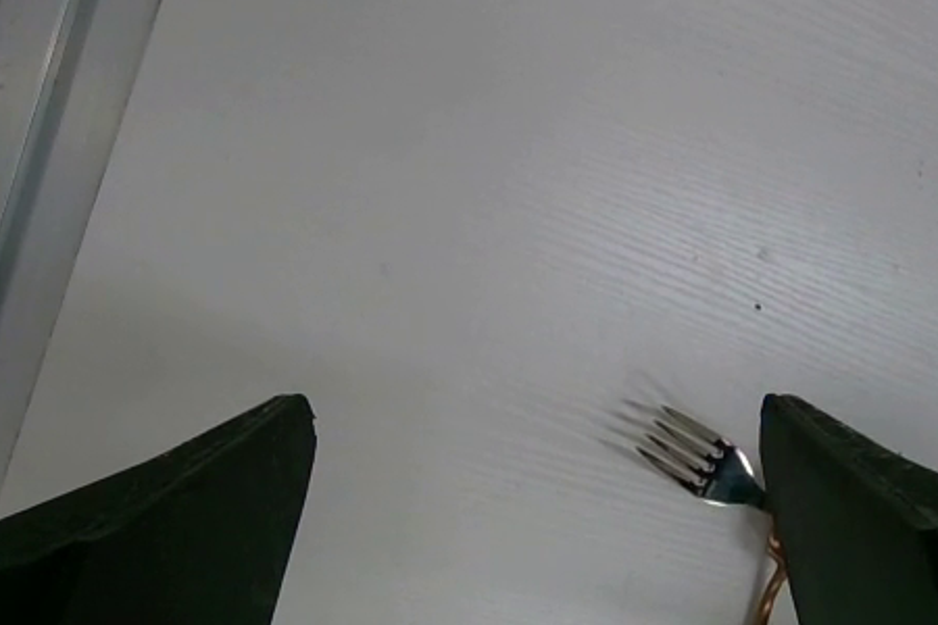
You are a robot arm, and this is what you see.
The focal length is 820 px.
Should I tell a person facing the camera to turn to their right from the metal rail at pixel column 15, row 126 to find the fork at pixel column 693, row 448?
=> no
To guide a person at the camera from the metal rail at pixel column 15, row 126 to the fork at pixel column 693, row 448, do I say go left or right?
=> right
